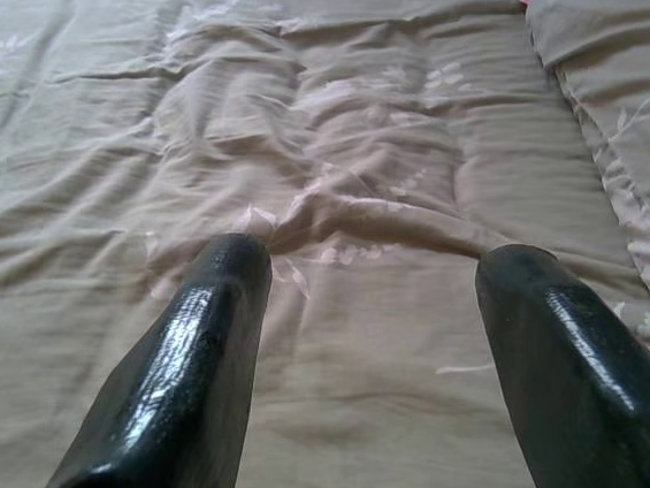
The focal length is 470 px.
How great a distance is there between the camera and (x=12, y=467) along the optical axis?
8.61 inches

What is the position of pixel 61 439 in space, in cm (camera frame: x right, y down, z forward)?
(-12.7, 9.4, 22.5)

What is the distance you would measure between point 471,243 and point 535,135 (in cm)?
12.6

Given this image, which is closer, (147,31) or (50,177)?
(50,177)

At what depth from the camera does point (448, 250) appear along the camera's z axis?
0.280 metres

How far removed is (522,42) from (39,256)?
42.8 cm

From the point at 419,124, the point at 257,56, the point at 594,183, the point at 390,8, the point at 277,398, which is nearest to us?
the point at 277,398

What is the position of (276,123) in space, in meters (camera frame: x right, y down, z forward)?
(-0.037, -0.094, 0.359)

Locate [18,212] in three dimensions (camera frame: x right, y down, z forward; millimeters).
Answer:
(-202, -21, 308)

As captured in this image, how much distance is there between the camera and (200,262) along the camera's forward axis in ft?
0.280

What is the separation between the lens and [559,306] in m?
0.068

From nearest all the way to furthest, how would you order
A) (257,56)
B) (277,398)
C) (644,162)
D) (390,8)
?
(277,398)
(644,162)
(257,56)
(390,8)

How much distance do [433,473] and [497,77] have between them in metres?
0.324

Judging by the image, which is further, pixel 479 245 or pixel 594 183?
pixel 594 183

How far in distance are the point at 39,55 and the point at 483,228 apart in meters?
0.421

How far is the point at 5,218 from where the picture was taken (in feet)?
1.001

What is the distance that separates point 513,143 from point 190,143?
0.801 ft

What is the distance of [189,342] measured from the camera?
63 mm

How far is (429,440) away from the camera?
21.4cm

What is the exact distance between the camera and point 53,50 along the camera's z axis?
1.406 ft

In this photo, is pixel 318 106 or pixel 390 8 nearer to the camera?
pixel 318 106

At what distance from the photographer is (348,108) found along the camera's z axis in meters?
0.370

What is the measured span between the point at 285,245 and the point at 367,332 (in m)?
0.076
